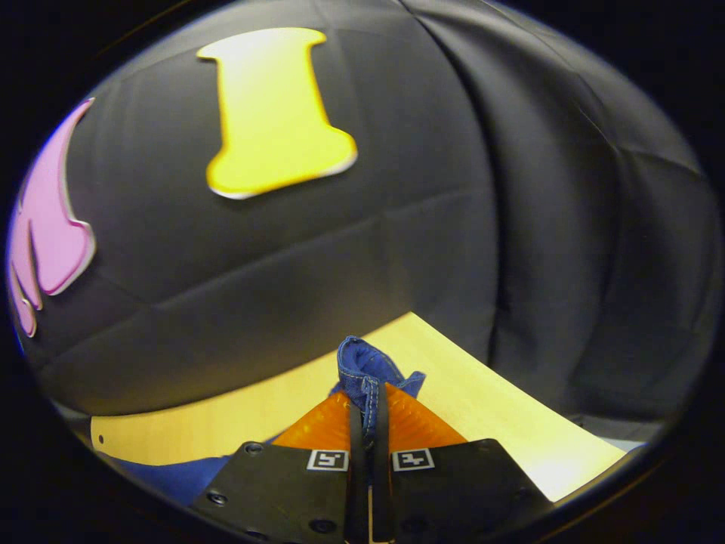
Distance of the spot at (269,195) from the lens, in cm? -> 23.7
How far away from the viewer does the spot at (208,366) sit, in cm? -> 28.9
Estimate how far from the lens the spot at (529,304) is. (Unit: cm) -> 39.6
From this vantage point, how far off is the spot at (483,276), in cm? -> 42.5
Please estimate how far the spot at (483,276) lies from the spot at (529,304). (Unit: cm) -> 12.2
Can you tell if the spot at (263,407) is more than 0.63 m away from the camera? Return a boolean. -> False
